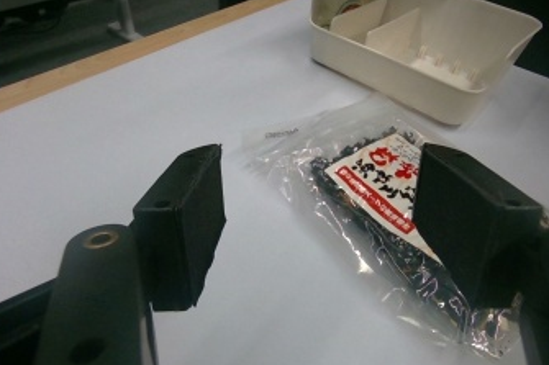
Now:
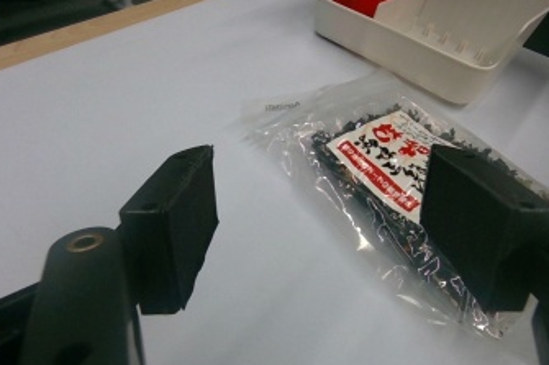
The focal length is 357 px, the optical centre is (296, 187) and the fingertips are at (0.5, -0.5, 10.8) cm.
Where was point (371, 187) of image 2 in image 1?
[369, 211]
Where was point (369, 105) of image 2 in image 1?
[366, 129]
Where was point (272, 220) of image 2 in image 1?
[274, 245]
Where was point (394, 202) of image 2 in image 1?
[392, 224]
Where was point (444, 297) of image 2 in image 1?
[444, 317]
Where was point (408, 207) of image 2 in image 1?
[406, 229]
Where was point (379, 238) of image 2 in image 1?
[378, 261]
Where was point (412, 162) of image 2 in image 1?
[408, 185]
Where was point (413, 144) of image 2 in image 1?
[409, 167]
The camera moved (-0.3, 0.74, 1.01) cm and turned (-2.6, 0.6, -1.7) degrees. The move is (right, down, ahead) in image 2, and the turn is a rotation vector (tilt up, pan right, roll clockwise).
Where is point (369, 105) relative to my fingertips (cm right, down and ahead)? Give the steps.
In image 1: (366, 129)
Lens distortion: small
With the camera's turn undone = (366, 129) rotated by (2.6, -0.6, 1.7) degrees = (365, 114)
Shift in y = 114 - 105 = 9 px, too small to triangulate
Depth by eye ≈ 35.3 cm
Right of the camera = (x - centre x) × depth / focal length = (369 - 296) × 35.3 / 357 = 7.2 cm
Down from the camera = (y - centre y) × depth / focal length = (105 - 187) × 35.3 / 357 = -8.1 cm
From the fingertips = (right, down, depth) - fingertips = (7.2, -8.1, 35.3) - (0.5, -0.5, 10.8) = (6.7, -7.6, 24.5) cm
Between the fingers? no
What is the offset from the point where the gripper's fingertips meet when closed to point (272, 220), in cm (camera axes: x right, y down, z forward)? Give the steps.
In image 1: (274, 245)
Lens distortion: small
With the camera's turn undone = (274, 245) rotated by (2.6, -0.6, 1.7) degrees = (269, 228)
Shift in y = 228 - 220 = 8 px, too small to triangulate
Depth by eye ≈ 25.9 cm
Right of the camera = (x - centre x) × depth / focal length = (272 - 296) × 25.9 / 357 = -1.7 cm
Down from the camera = (y - centre y) × depth / focal length = (220 - 187) × 25.9 / 357 = 2.4 cm
From the fingertips = (right, down, depth) - fingertips = (-1.7, 2.4, 25.9) - (0.5, -0.5, 10.8) = (-2.2, 2.9, 15.1) cm
Between the fingers? no
